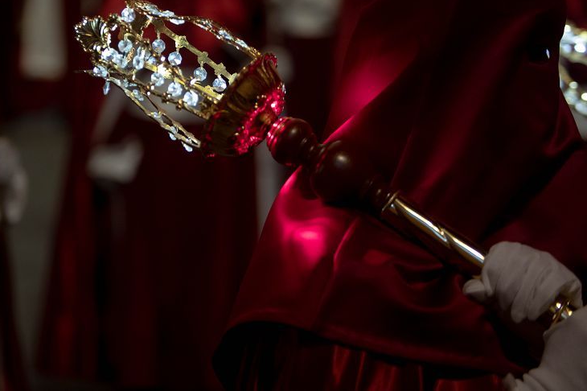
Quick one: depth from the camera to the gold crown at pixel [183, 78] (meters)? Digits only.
1.26
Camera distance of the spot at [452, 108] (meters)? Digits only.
1.26
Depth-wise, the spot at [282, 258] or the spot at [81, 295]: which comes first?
spot at [282, 258]
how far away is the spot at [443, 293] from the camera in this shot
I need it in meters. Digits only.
1.24
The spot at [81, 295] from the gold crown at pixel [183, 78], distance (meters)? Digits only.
1.32
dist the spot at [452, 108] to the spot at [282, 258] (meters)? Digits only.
0.22
